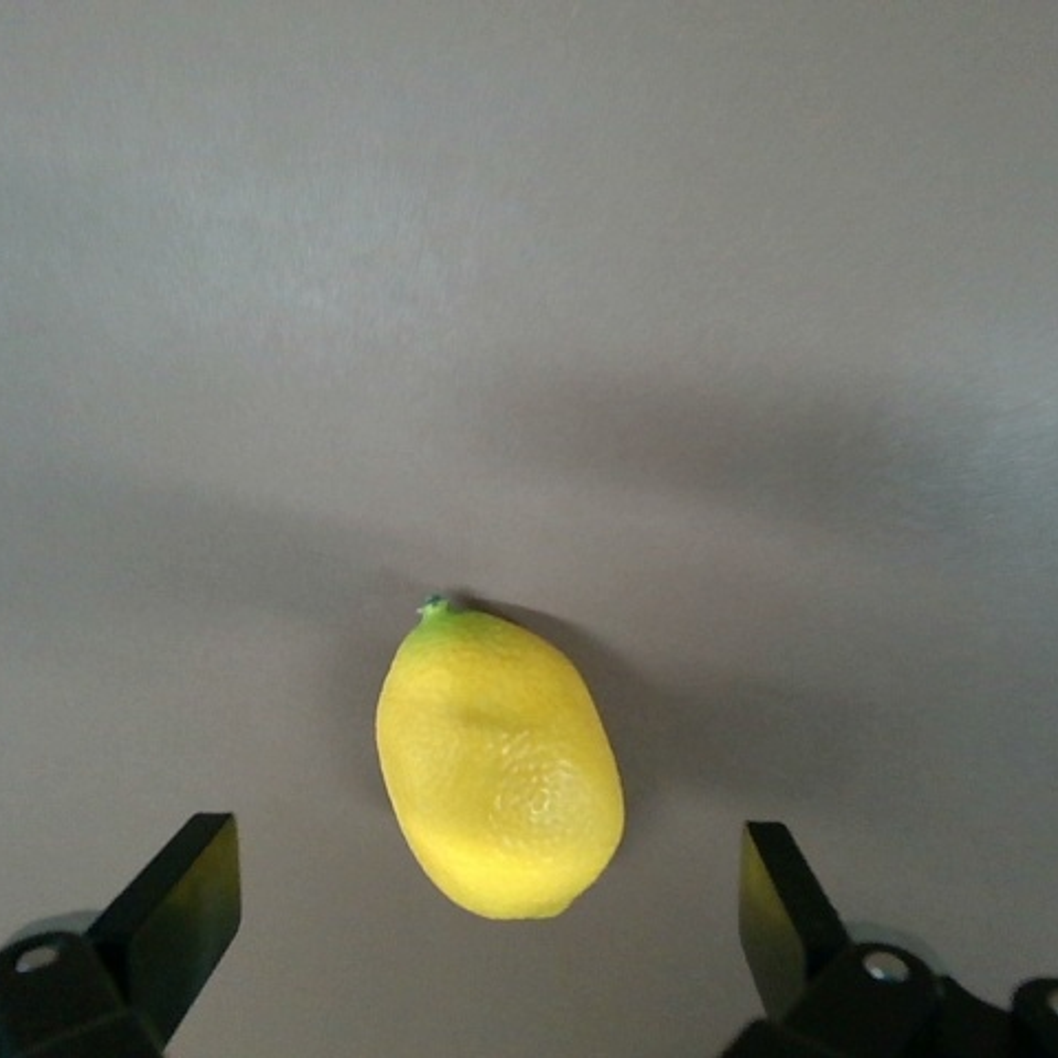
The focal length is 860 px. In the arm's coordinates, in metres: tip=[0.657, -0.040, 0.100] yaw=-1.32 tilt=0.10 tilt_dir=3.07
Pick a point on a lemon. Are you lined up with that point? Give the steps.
Lemon: at (499, 765)
Going straight down, the gripper lands at: (509, 753)
Gap right in the picture ≈ -0.003 m
Gap up in the picture ≈ -0.003 m
Picture right, in the arm's axes = (cos(yaw), sin(yaw)) = (cos(-1.32), sin(-1.32)) = (0.248, -0.969)
Picture up, in the arm's axes = (-sin(yaw), cos(yaw)) = (0.969, 0.248)
Move = gap right × picture right + gap up × picture up = -0.003 × (0.248, -0.969) + (-0.003) × (0.969, 0.248) = (-0.004, 0.002) m
New position = tip + move = (0.657, -0.040) + (-0.004, 0.002) = (0.653, -0.038) m
Distance to move = √((-0.004)² + 0.002²) = 0.004 m
Lined up (within 0.02 m)? 0.004 < 0.02, so yes
